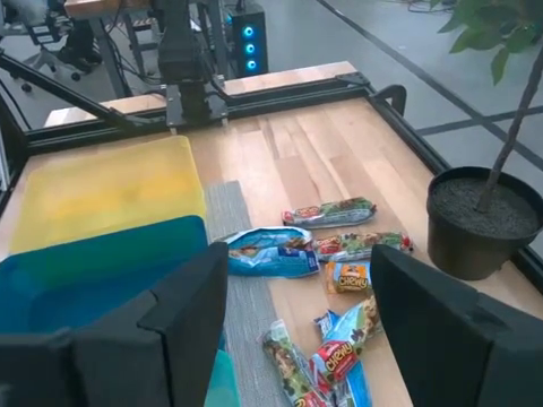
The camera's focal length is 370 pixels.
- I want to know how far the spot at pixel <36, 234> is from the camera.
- 53.2 centimeters.
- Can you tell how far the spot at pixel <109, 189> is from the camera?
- 60.3 centimeters.
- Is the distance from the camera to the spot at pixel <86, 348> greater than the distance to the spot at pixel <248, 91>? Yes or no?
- No.
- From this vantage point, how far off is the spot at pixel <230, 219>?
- 54.9 centimeters.
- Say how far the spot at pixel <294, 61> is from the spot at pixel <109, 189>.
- 252.3 centimeters.
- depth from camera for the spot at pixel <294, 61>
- 283.6 centimeters.
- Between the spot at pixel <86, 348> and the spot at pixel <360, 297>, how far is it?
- 43.3 centimeters.
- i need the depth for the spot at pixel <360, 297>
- 44.1 centimeters.
